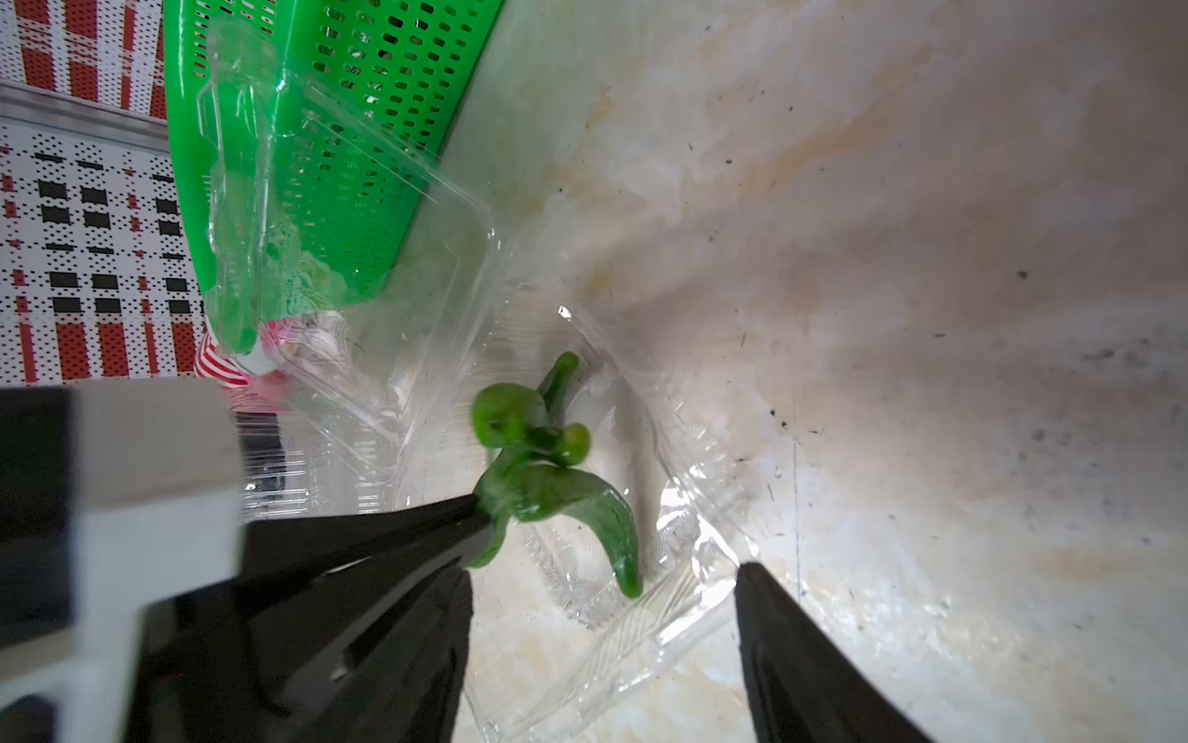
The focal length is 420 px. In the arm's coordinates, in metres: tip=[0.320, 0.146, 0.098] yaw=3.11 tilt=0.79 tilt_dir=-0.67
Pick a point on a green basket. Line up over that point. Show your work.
Green basket: at (390, 57)
Going straight down, the gripper lands at: (742, 498)
Error right in the picture ~ -0.152 m
Error up in the picture ~ 0.188 m
Picture right, in the arm's axes = (cos(yaw), sin(yaw)) = (cos(3.11), sin(3.11)) = (-1.000, 0.032)
Picture up, in the arm's axes = (-sin(yaw), cos(yaw)) = (-0.032, -1.000)
Move = error right * picture right + error up * picture up = -0.152 * (-1.000, 0.032) + 0.188 * (-0.032, -1.000) = (0.146, -0.193) m
Target = tip + move = (0.320, 0.146) + (0.146, -0.193) = (0.466, -0.047) m
Length of the move = sqrt(0.146**2 + (-0.193)**2) = 0.242 m
Lined up to begin with (within 0.02 m)? 0.242 >= 0.02, so no
